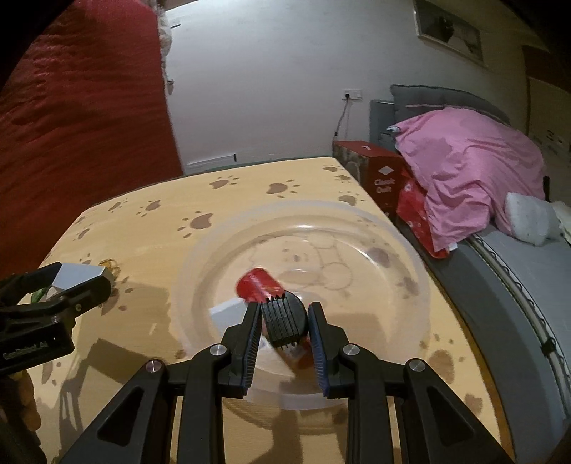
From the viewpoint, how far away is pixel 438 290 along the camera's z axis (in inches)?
7.44

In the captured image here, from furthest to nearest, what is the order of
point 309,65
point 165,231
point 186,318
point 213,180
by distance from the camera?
1. point 309,65
2. point 213,180
3. point 165,231
4. point 186,318

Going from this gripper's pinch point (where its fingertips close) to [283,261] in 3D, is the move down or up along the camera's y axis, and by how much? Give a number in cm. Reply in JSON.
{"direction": "up", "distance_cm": 2.7}

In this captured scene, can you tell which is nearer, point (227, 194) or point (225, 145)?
point (227, 194)

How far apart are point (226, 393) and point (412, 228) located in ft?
4.594

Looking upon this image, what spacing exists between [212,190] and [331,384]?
15.99 inches

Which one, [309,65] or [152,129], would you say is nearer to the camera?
[152,129]

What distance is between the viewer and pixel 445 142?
2.649 feet

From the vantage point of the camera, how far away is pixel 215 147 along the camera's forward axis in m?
1.507

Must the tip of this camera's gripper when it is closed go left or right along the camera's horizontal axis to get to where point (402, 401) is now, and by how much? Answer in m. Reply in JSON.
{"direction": "right", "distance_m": 0.040}

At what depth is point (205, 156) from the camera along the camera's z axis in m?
1.540

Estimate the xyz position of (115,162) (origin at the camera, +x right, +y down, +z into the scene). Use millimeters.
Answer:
(-741, -387, 685)

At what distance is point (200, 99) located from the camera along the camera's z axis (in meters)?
1.246

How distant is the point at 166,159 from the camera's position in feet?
4.034

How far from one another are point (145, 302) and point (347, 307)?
213mm

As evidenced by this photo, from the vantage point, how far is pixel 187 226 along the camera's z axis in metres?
0.311

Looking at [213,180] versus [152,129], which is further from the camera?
[152,129]

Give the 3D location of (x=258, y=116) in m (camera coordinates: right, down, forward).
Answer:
(-0.209, -0.996, 1.394)

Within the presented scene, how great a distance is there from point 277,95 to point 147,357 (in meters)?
1.683

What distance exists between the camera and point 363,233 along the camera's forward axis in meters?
0.262

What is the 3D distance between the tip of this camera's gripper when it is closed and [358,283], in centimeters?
10.5

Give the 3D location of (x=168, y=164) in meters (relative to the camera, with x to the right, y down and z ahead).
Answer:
(-0.807, -0.600, 1.269)

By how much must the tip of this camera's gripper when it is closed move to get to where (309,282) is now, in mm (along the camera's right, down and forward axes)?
(22, -7, 85)

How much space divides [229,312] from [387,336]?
13.0cm

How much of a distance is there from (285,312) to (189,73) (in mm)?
1799

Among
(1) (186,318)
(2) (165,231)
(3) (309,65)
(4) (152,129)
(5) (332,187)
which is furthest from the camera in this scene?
(3) (309,65)

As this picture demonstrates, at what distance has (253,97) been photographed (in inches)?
51.09
